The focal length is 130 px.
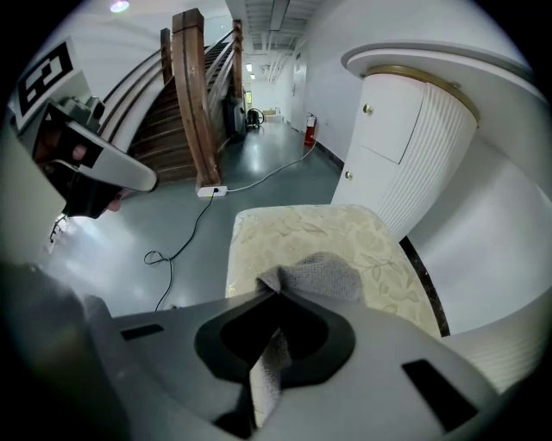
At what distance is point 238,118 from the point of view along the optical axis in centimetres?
174.6

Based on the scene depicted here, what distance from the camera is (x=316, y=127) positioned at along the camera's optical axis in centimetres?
169.8

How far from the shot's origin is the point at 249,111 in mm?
2846

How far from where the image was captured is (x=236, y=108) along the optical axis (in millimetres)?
1597

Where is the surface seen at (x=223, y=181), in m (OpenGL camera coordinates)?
(-0.463, 0.358, -1.042)

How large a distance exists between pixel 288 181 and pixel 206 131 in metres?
0.723

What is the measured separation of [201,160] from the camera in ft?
2.752

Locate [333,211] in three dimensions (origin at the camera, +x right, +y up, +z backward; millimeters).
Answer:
(84, 17, -187)

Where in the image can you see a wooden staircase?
(193, 86)

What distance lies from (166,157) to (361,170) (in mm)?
1712

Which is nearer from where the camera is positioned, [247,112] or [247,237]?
[247,237]

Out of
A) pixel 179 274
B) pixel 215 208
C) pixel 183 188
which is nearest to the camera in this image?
pixel 179 274

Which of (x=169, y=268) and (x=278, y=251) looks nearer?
(x=278, y=251)

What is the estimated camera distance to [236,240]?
154 millimetres

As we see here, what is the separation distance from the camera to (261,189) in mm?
967

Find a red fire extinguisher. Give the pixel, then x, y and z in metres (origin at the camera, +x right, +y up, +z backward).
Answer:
[311, 129], at (0.508, 1.400, -1.672)

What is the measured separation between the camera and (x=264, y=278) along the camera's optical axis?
0.111 m

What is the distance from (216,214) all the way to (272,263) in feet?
2.483

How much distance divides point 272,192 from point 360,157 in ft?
2.200
